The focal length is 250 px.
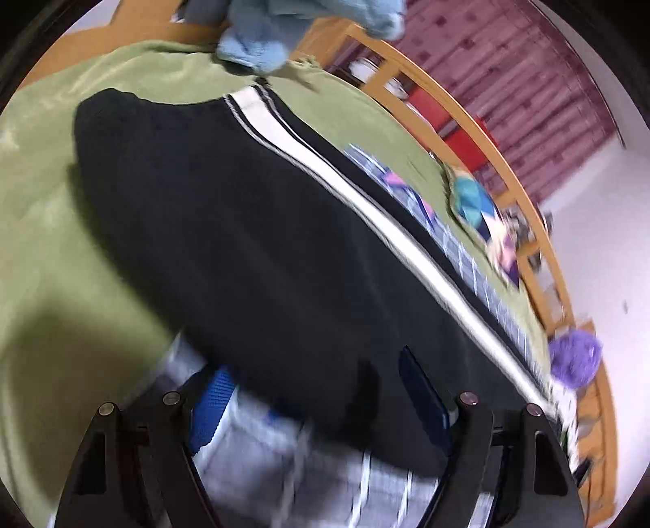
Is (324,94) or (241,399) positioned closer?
(241,399)

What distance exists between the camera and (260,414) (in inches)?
3.71

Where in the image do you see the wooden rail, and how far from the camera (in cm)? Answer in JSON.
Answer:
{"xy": [479, 134], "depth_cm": 62.8}

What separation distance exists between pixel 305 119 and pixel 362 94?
0.547 meters

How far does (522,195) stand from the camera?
27.02 inches

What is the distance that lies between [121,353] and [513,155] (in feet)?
8.444

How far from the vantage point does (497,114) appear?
1334 millimetres

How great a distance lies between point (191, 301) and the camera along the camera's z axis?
9.6cm

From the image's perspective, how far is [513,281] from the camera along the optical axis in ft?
1.956

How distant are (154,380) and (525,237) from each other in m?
2.302

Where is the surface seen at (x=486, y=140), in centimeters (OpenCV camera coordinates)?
(58.4, -49.9, 63.1)

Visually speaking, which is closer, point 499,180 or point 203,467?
point 203,467

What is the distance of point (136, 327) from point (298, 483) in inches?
3.77

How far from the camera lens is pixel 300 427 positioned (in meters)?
0.100

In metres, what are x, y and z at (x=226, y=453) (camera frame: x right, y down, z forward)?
(-0.037, 0.068, 0.077)

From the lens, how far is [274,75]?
35.8cm

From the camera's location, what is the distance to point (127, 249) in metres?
0.089

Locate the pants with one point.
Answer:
(252,228)

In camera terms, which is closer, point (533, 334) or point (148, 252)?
point (148, 252)
